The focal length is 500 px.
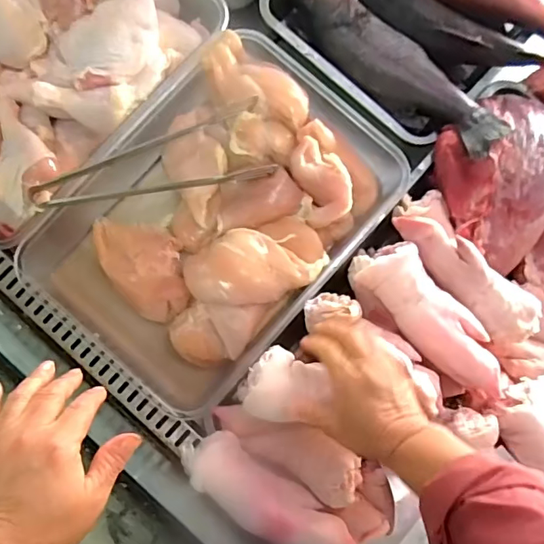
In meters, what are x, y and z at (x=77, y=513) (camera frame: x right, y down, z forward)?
(-0.131, 0.162, 0.300)

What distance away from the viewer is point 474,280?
1.884 feet

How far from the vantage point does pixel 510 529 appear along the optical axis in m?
0.325

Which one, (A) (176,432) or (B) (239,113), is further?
(B) (239,113)

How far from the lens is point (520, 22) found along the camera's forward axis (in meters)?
0.722

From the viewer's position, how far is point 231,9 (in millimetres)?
691

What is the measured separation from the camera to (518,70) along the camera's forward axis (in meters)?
0.799

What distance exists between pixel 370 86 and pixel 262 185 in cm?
19.6

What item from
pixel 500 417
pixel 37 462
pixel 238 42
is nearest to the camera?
pixel 37 462

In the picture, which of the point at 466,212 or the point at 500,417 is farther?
the point at 466,212

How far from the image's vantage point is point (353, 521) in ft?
1.665

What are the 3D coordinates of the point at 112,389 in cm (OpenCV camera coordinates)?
(-18.5, 13.8, 54.1)

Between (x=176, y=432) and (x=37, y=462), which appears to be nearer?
(x=37, y=462)

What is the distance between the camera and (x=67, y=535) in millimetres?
295

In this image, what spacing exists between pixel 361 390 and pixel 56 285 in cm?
40.3

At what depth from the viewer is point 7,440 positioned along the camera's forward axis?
30.5 cm

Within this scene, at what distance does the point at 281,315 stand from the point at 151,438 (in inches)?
8.18

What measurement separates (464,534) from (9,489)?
0.321 meters

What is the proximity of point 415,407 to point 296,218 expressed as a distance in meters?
0.273

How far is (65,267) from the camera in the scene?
61.9 cm

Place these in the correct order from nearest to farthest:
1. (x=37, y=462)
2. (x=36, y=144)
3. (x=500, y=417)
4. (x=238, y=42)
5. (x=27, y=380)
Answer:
1. (x=37, y=462)
2. (x=27, y=380)
3. (x=500, y=417)
4. (x=36, y=144)
5. (x=238, y=42)

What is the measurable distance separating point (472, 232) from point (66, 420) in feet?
1.685

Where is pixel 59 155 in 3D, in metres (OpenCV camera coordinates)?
(-0.263, -0.136, 0.611)
